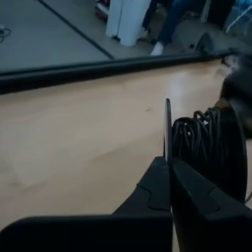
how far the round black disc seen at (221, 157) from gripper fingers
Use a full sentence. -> Measured from the fingertips, the round black disc seen at (221, 157) is 3.6 cm away.
